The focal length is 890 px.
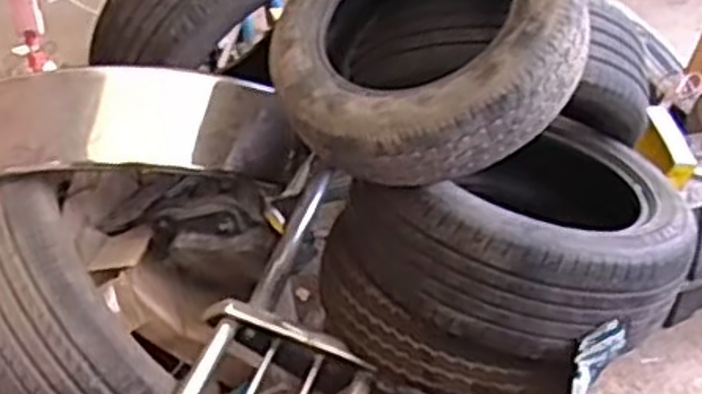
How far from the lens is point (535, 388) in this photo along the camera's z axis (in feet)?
5.308

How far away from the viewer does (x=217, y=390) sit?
6.565ft

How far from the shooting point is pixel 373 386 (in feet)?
5.897

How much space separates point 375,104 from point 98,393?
0.704 m

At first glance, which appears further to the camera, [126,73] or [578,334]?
[126,73]

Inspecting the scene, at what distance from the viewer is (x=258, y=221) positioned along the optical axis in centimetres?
191.8

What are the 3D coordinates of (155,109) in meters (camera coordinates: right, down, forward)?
(-0.398, -0.181, 1.830)

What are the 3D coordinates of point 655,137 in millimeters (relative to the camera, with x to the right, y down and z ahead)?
(719, -140, 2054)

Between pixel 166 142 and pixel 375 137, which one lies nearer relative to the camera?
pixel 375 137

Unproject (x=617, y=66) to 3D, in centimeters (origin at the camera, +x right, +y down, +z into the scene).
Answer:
(55.0, -26.7, 178.6)

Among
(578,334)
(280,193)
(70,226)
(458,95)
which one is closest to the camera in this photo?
(458,95)

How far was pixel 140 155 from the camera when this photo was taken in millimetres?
1816

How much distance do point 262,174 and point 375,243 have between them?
279mm

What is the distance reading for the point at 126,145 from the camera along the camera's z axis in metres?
1.808

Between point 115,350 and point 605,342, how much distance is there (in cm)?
85.4

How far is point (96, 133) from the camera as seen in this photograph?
5.905 ft

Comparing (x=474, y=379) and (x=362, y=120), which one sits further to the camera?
(x=474, y=379)

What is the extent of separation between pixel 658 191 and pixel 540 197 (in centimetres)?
25.4

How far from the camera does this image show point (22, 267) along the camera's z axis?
62.17 inches

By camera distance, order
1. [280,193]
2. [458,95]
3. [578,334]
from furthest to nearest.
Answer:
1. [280,193]
2. [578,334]
3. [458,95]

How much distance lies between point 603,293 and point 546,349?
145 mm

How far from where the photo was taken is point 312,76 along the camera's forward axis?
155.7 centimetres

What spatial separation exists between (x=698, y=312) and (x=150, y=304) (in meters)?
1.421
